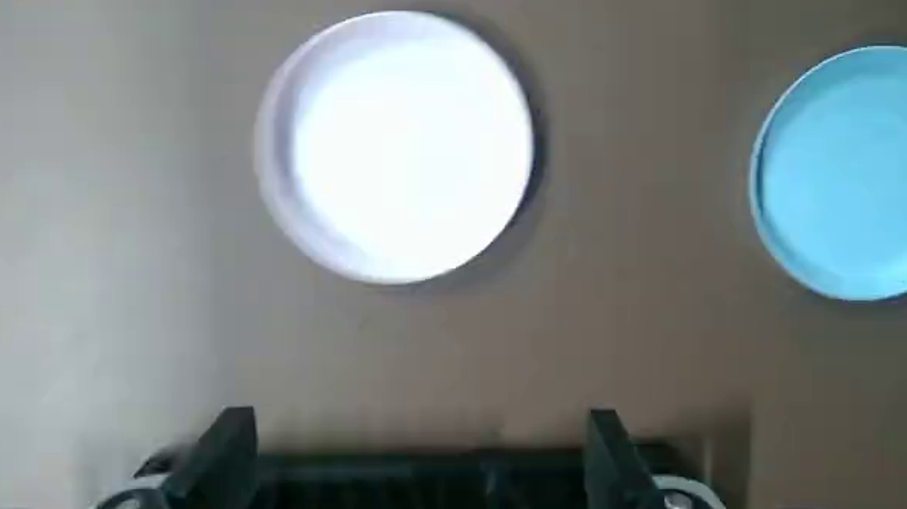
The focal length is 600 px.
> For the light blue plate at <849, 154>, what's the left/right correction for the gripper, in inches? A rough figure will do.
right by 12 inches
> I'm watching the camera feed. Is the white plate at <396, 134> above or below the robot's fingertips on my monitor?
above
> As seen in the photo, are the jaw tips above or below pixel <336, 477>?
above
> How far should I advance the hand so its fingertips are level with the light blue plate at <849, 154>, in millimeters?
about 299 millimeters
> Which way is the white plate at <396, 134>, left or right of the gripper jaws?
left
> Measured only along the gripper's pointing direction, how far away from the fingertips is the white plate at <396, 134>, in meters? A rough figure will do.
about 0.28 meters
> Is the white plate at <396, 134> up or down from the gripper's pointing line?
up
